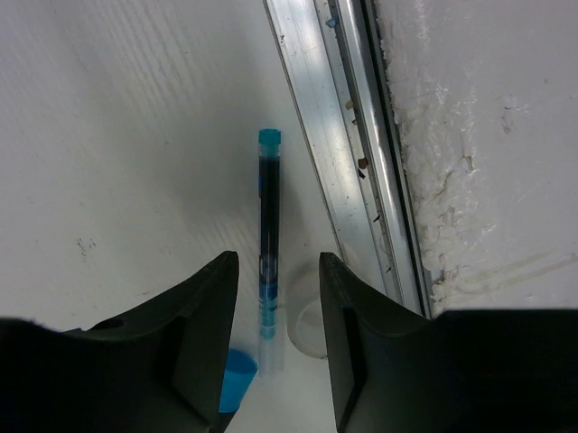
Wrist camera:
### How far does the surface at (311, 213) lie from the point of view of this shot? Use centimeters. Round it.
17

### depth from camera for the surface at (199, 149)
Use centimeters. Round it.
15

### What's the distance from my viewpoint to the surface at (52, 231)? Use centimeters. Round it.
16

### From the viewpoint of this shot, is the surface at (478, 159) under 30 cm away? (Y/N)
Y

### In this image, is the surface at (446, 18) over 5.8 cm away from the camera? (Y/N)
Y

